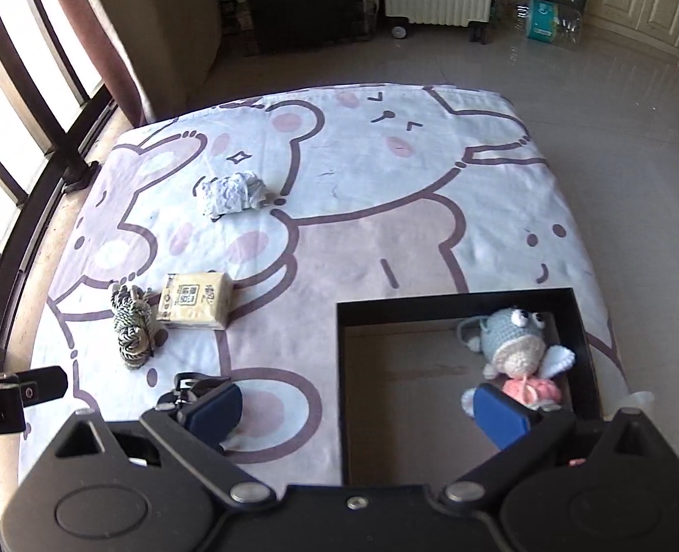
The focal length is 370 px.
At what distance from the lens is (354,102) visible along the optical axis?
519mm

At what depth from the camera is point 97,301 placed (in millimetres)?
395

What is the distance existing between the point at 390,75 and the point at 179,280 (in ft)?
2.70

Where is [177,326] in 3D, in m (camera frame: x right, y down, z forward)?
(-0.170, 0.051, 0.355)

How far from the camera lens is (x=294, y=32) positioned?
96.2 centimetres

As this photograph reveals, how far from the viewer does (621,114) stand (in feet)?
2.54

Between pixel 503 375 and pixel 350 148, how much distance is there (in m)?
0.34

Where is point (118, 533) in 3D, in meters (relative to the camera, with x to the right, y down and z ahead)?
(-0.035, 0.039, 0.038)

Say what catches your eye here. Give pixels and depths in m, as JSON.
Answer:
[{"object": "grey tiled floor", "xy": [624, 161], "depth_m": 0.666}]

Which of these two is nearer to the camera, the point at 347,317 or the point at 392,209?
the point at 347,317

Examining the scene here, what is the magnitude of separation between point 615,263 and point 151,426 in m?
0.71

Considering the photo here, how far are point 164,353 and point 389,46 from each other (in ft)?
3.55

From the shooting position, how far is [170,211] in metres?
0.45

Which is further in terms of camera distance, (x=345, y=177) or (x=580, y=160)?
(x=580, y=160)

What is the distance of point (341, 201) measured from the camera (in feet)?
1.37

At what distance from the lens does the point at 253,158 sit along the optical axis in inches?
18.92

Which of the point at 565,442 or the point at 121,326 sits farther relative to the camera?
the point at 121,326

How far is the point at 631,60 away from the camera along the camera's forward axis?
1008mm
